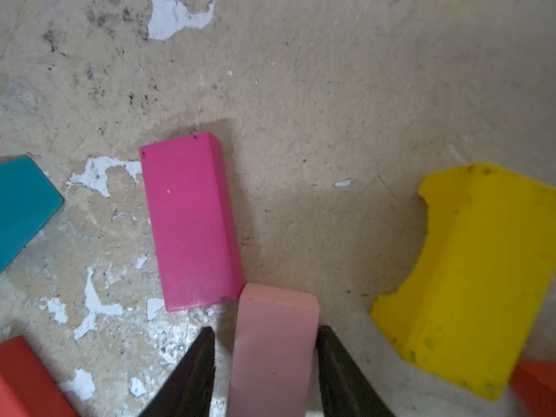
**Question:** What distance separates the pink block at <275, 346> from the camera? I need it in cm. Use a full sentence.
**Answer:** The pink block at <275, 346> is at a depth of 8.5 cm.

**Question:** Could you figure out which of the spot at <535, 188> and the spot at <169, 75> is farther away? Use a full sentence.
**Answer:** In this photo, of the spot at <535, 188> and the spot at <169, 75>, the more distant one is the spot at <169, 75>.

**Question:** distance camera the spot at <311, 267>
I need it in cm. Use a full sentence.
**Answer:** The z-distance from the camera to the spot at <311, 267> is 9.9 cm.

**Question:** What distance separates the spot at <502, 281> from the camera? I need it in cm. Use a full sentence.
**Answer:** From the lens, the spot at <502, 281> is about 6.8 cm away.

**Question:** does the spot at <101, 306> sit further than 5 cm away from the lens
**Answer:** Yes

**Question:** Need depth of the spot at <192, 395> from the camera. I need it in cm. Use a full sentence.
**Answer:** The spot at <192, 395> appears at a camera distance of 7.0 cm.

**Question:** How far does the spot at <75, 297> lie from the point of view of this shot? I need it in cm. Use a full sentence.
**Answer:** The range from the camera to the spot at <75, 297> is 10.4 cm.

